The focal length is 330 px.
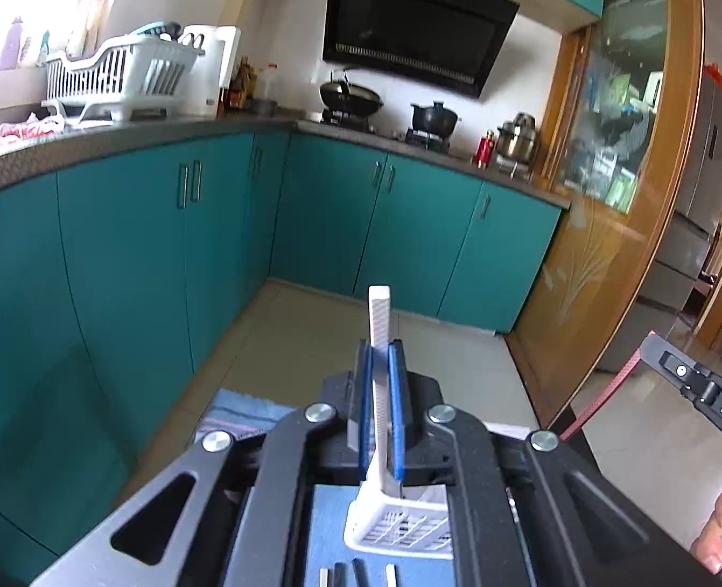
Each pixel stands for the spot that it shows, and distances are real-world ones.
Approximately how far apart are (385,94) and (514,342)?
59.41 inches

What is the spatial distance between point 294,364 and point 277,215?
67.8 centimetres

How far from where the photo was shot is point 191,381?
965mm

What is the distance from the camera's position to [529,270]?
1465 millimetres

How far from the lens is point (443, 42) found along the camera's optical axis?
125.8cm

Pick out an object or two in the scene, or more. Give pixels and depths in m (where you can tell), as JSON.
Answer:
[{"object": "wooden-framed glass door", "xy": [625, 192]}, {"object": "white chopstick", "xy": [380, 316]}, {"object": "blue cloth", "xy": [329, 531], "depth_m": 0.290}, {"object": "white slotted utensil caddy", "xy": [399, 527], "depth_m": 0.230}]

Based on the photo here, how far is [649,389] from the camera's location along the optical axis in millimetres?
1425

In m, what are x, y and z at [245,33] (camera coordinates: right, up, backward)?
(-0.641, 1.342, -1.266)

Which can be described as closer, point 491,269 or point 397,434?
point 397,434

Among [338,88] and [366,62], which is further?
[366,62]

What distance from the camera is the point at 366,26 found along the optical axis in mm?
1257

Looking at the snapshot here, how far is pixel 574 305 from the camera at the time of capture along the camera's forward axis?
114.2 centimetres

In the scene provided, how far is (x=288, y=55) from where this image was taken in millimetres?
1500

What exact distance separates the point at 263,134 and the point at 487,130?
1292 mm

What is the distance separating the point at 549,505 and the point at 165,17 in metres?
1.52

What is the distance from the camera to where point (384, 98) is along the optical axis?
1582 mm

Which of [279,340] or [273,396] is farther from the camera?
[279,340]

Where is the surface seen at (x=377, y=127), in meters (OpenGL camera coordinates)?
(0.082, 0.908, -1.656)
